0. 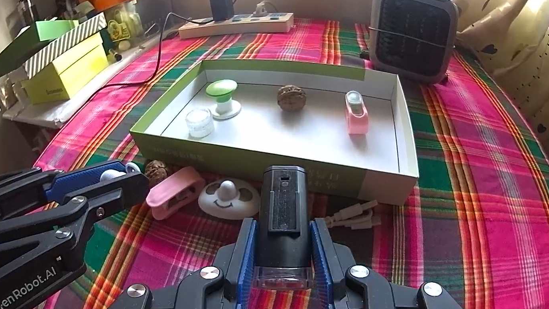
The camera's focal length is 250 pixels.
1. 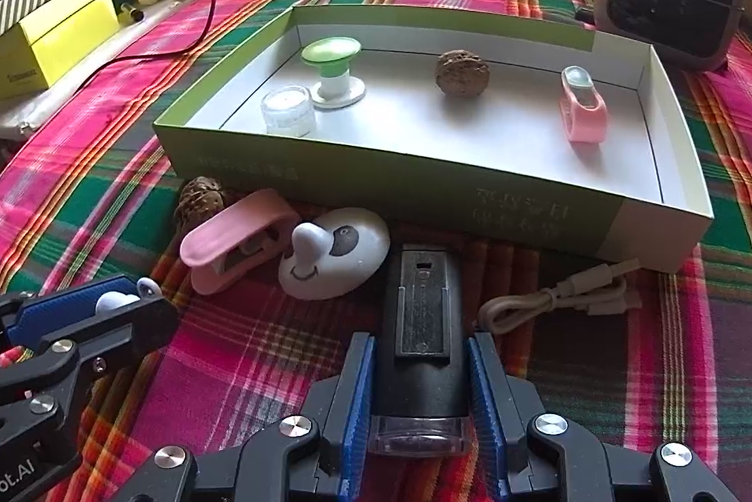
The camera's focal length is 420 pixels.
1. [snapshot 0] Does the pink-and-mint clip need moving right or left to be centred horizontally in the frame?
Right.
